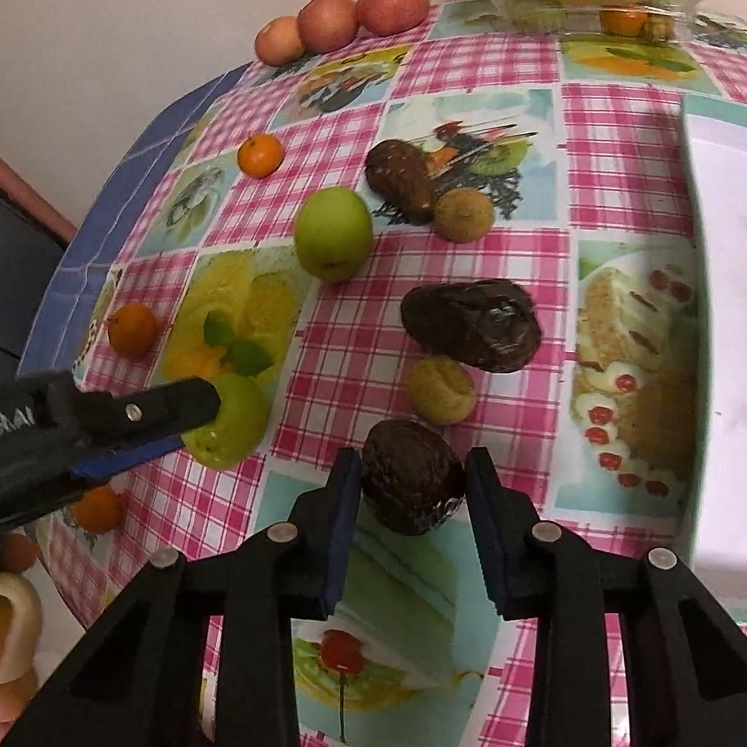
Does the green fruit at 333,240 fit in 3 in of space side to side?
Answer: Yes.
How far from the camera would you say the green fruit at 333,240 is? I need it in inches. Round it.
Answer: 7
